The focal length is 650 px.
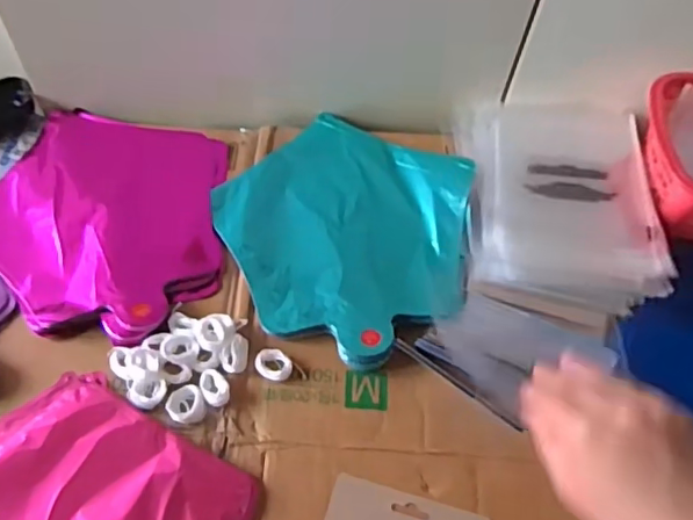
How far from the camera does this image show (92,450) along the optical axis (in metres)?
0.46

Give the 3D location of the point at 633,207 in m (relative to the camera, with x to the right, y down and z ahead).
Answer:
(0.259, -0.043, 0.649)

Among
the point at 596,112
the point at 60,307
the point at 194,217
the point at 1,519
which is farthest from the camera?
the point at 596,112

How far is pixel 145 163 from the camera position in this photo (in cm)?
63.4

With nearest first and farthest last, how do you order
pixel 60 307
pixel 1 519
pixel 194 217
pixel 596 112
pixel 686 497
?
pixel 686 497 < pixel 1 519 < pixel 60 307 < pixel 194 217 < pixel 596 112

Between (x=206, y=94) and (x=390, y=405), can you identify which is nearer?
(x=390, y=405)

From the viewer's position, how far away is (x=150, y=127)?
658 mm

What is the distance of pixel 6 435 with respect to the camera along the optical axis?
18.39 inches

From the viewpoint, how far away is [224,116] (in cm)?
68.3

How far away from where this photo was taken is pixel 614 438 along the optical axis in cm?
34.8

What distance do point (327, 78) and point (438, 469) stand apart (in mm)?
414

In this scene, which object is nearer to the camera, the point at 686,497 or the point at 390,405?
the point at 686,497

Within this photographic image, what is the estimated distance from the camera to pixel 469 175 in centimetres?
61.8

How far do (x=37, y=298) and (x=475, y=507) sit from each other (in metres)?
0.39

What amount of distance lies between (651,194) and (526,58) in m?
0.17

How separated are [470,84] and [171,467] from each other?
1.555 ft

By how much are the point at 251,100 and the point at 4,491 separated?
1.443 ft

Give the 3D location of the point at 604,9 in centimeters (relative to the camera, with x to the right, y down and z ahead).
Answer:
(22.5, -21.6, 65.7)

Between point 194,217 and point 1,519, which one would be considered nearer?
point 1,519

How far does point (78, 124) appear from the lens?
0.66 meters

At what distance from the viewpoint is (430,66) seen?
704mm

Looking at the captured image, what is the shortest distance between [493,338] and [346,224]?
16.4 centimetres

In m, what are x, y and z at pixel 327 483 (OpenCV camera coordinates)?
(-0.014, 0.168, 0.472)
